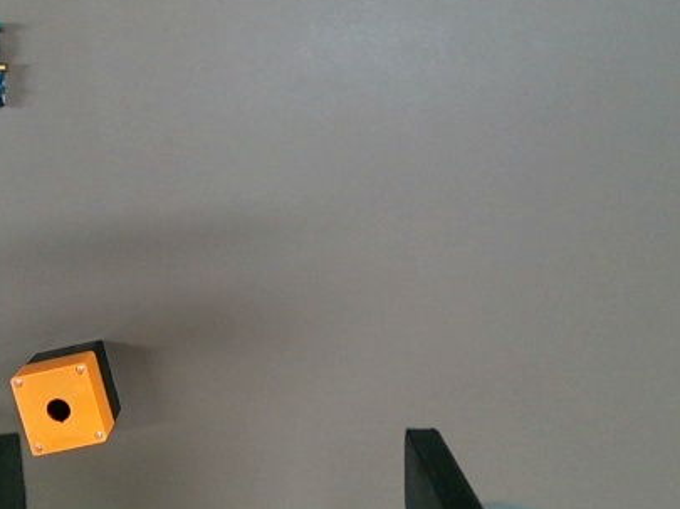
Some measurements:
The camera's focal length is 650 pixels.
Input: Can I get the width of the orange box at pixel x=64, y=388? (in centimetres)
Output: 8.7 centimetres.
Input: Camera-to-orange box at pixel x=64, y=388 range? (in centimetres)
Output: 58.6 centimetres.
